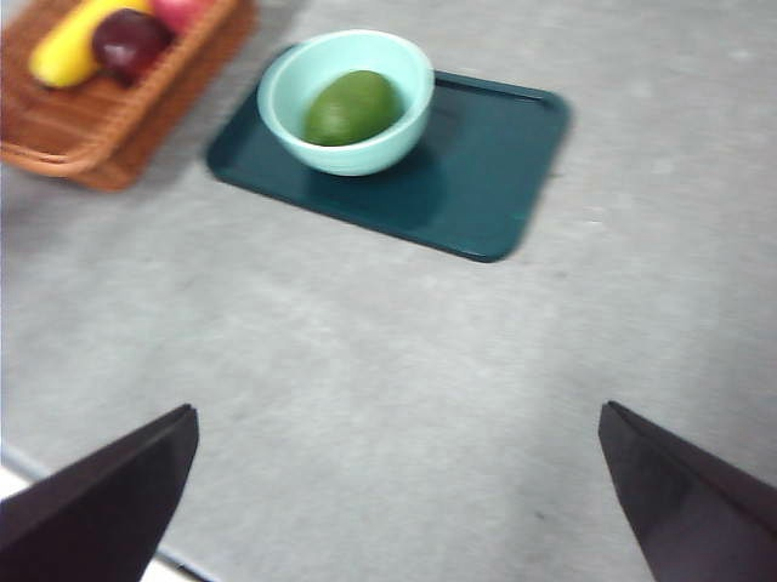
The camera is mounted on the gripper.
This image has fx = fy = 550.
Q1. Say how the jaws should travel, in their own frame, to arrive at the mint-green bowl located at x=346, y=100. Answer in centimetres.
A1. left: 3.7, up: 5.7, forward: 31.0

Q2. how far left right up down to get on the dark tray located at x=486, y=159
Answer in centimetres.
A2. right: 6.7, up: 1.4

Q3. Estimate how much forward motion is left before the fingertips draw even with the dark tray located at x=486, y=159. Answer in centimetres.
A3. 32.1

